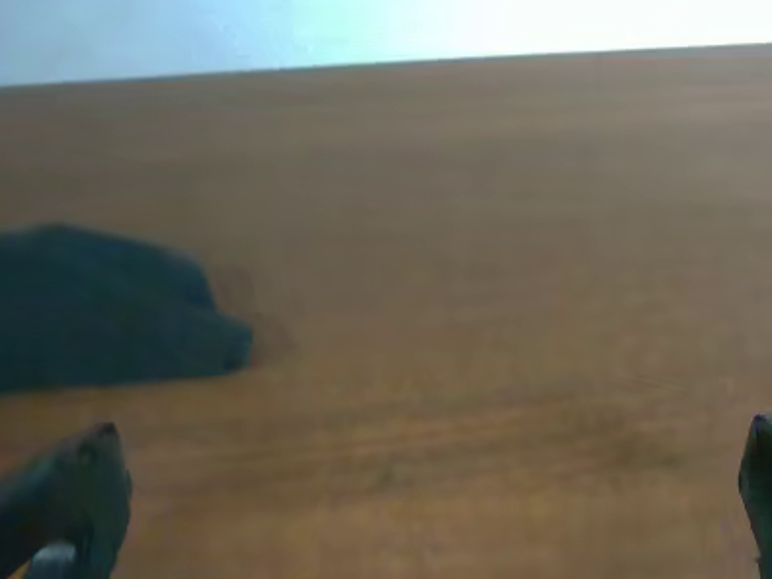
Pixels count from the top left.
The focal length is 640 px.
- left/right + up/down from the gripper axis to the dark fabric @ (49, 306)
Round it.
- 0.18 m to the left, then 0.09 m down
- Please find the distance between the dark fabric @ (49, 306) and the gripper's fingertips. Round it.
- 0.27 m
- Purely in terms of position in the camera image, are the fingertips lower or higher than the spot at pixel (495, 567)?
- higher
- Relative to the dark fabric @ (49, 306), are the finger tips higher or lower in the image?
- lower
